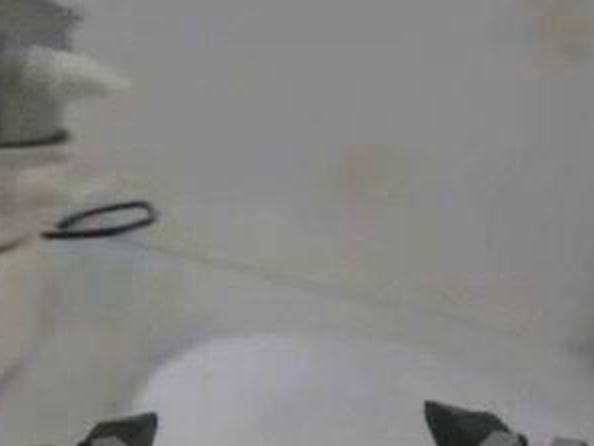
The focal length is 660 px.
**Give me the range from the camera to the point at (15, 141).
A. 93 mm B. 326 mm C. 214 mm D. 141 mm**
B

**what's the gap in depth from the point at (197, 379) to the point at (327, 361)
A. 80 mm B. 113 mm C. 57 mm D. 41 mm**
A

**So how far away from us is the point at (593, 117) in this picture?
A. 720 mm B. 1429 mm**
A

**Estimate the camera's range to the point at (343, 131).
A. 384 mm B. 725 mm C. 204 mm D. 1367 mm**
B

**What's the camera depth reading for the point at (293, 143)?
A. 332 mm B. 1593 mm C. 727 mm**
C

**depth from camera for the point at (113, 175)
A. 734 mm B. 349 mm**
A

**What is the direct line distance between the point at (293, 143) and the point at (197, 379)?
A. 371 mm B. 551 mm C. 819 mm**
A

